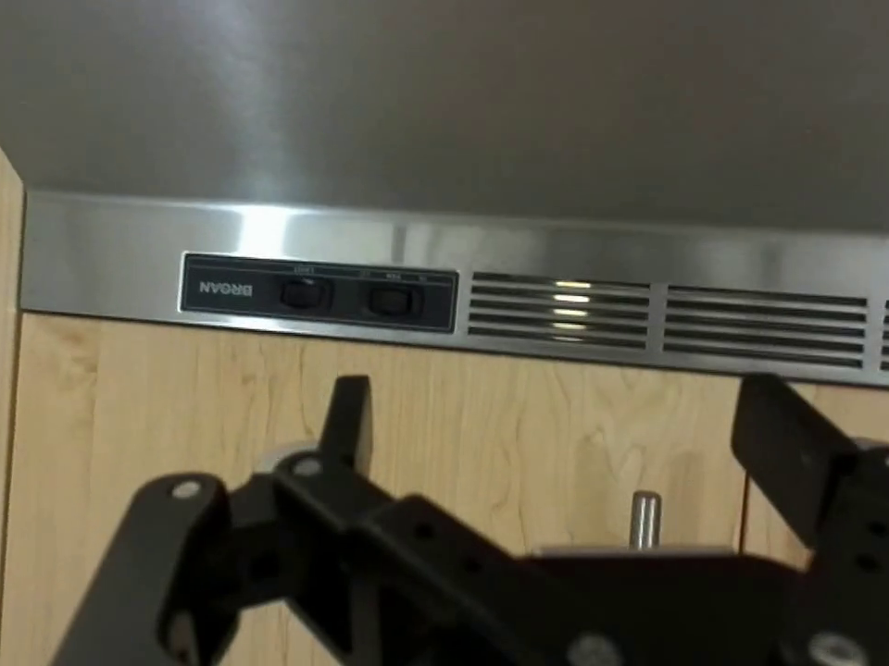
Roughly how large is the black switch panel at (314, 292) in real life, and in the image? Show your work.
Physical size ≈ 14.3 cm
Edge pixels: (181, 283), (455, 302)
Size in the image = sqrt((455 - 181)^2 + (302 - 283)^2) = 275 px
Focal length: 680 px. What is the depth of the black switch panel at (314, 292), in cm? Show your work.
Depth = focal length * physical size / size in the image = 680 * 14.3 / 275 = 35.4 cm
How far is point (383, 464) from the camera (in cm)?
33.4
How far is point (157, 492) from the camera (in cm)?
10.5
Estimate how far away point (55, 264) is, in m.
0.37
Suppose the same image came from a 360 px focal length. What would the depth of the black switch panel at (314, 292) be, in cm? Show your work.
Depth = focal length * physical size / size in the image = 360 * 14.3 / 275 = 18.7 cm
